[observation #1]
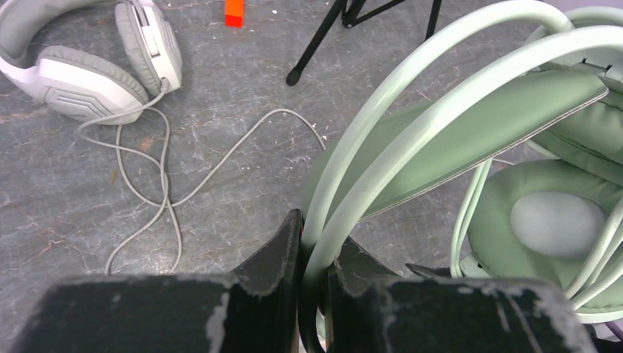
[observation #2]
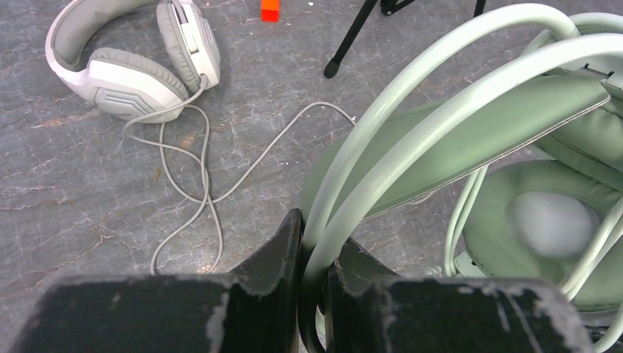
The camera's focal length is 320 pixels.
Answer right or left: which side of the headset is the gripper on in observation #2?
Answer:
right
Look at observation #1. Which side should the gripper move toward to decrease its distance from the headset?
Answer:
left
